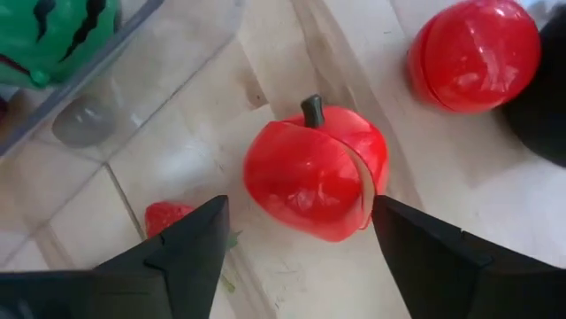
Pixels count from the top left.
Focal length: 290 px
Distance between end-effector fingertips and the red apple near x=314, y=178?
Approx. 1.3 cm
